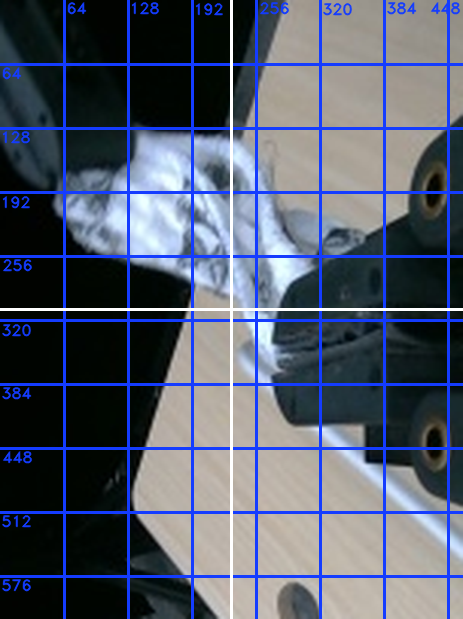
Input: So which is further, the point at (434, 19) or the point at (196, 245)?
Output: The point at (434, 19)
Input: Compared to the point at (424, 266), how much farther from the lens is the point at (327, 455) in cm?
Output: 42.1 centimeters
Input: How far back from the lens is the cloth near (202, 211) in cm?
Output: 15.9 centimeters
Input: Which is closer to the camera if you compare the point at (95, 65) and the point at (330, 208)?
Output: The point at (95, 65)
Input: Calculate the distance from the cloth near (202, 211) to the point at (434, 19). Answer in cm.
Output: 35.9 centimeters
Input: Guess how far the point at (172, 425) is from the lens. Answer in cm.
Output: 65.0 centimeters
